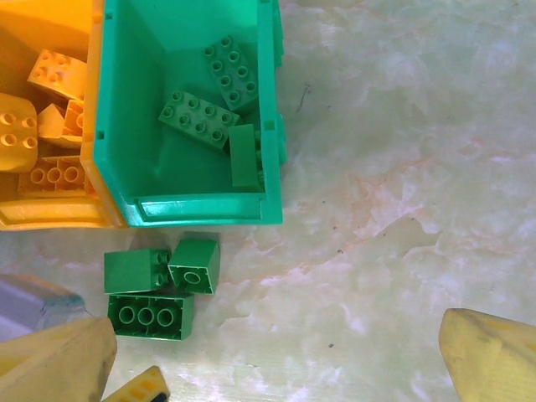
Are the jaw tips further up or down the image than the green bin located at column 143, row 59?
Down
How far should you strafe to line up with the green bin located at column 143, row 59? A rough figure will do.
Left 105 millimetres
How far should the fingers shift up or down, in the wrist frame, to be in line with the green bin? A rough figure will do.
Up 67 millimetres
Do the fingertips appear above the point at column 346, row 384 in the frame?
Yes
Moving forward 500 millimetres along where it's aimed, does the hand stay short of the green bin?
No
